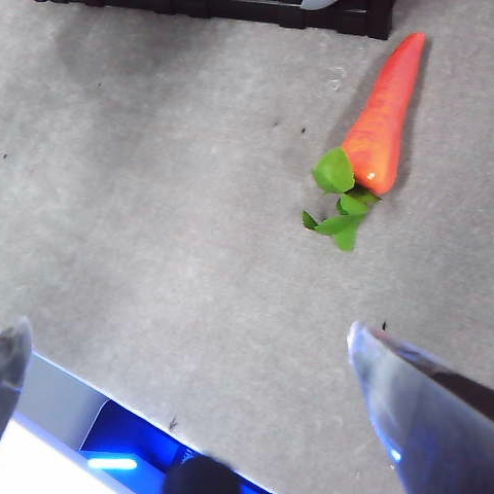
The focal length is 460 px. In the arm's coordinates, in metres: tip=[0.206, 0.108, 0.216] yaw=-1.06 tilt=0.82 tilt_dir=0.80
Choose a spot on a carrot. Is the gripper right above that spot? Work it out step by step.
Carrot: pixel (373, 143)
Where the gripper would land: (281, 400)
Offset right in the image ≈ 0.078 m
Offset up in the image ≈ 0.162 m
Image right, in the arm's axes = (cos(yaw), sin(yaw)) = (cos(-1.06), sin(-1.06)) = (0.489, -0.872)
Image up, in the arm's axes = (-sin(yaw), cos(yaw)) = (0.872, 0.489)
Move = offset right * image right + offset up * image up = 0.078 * (0.489, -0.872) + 0.162 * (0.872, 0.489) = (0.179, 0.011) m
Goal = tip + move = (0.206, 0.108) + (0.179, 0.011) = (0.385, 0.119) m
Length of the move = sqrt(0.179^2 + 0.011^2) = 0.179 m
Lined up (within 0.02 m)? 0.179 >= 0.02, so no
